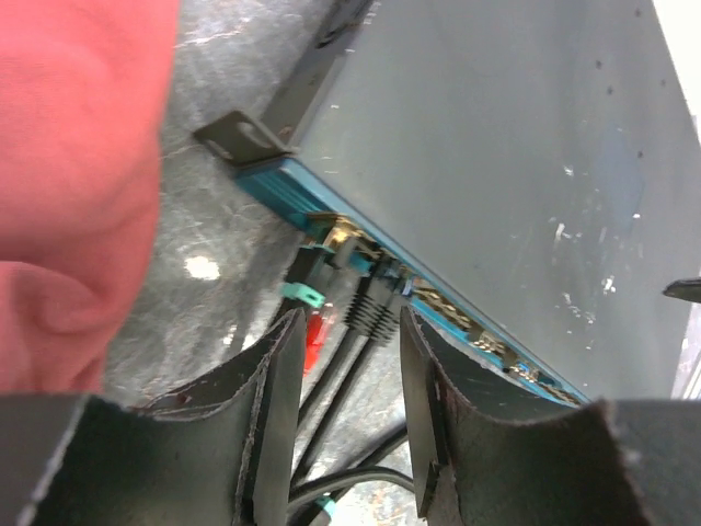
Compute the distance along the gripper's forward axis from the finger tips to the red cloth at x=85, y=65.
40 millimetres.
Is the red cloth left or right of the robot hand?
Left.
